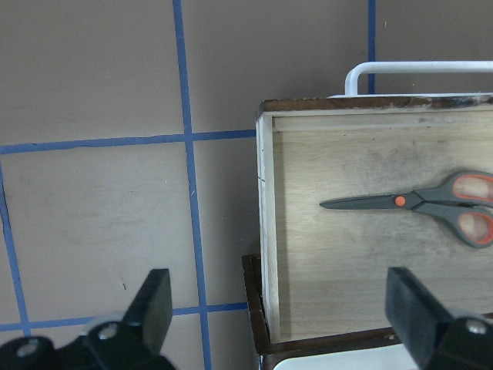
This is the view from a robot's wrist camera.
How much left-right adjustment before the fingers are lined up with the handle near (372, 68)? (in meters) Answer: Right: 0.091 meters
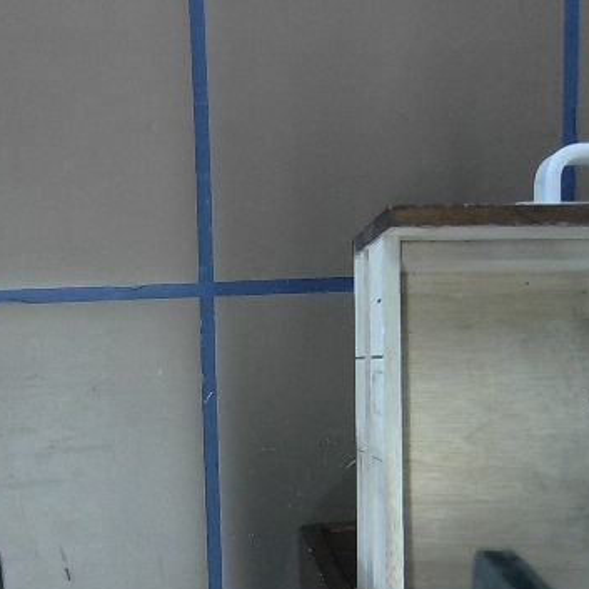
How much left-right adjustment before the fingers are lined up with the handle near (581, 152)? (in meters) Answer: Right: 0.173 meters
